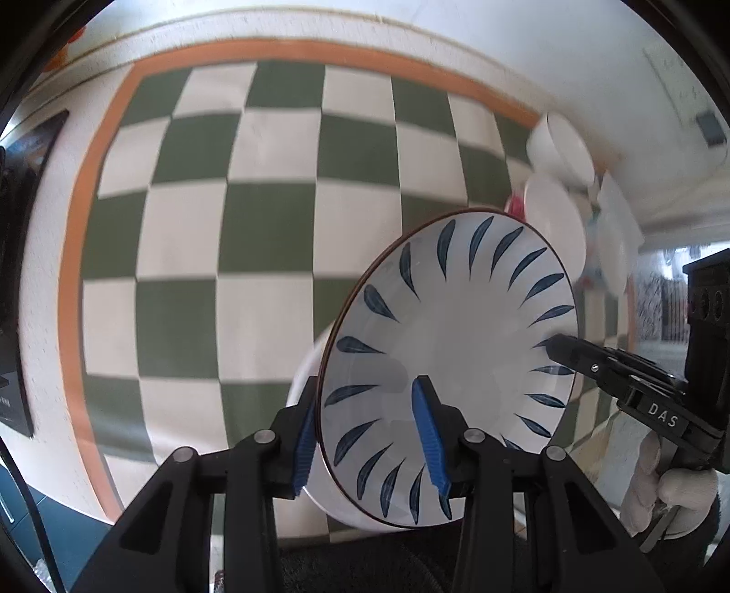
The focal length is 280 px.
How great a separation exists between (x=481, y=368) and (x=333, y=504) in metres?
0.162

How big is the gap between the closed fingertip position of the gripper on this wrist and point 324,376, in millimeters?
27

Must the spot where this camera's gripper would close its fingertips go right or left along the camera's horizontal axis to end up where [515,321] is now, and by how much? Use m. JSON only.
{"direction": "right", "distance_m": 0.095}

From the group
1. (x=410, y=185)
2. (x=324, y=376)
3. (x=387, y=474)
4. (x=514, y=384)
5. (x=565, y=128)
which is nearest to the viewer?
(x=324, y=376)

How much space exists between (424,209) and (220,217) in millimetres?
171

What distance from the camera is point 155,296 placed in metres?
0.167

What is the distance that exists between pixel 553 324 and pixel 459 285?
0.092 m

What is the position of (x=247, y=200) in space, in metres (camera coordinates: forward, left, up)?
(0.192, 0.093, 0.083)

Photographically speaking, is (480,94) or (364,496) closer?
(364,496)

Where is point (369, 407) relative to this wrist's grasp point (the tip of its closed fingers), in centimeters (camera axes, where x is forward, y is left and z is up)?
(0.2, -0.1, -1.4)

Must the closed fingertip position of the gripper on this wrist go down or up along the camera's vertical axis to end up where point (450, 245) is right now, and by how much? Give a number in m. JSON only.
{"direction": "up", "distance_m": 0.065}

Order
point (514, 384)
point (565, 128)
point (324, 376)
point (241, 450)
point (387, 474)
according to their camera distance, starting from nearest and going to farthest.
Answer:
1. point (241, 450)
2. point (324, 376)
3. point (387, 474)
4. point (514, 384)
5. point (565, 128)

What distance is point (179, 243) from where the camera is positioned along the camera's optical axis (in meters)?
0.174

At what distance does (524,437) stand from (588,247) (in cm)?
27.9

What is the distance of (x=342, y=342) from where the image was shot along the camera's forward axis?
117 millimetres

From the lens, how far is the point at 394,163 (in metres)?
0.229

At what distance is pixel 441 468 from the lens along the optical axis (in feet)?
0.227

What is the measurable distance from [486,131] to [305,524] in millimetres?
460

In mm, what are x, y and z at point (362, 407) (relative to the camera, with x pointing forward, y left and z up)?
(131, 3, -48)

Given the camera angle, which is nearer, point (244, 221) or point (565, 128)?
point (244, 221)

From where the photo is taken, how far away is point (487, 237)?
137mm

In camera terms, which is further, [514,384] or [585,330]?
[585,330]

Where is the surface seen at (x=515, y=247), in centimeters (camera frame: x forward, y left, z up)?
(14.5, -8.6, 3.5)

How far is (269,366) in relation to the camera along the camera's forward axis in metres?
0.192

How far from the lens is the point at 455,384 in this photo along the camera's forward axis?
0.151m

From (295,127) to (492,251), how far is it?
0.194m

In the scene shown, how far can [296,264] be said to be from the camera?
0.201m
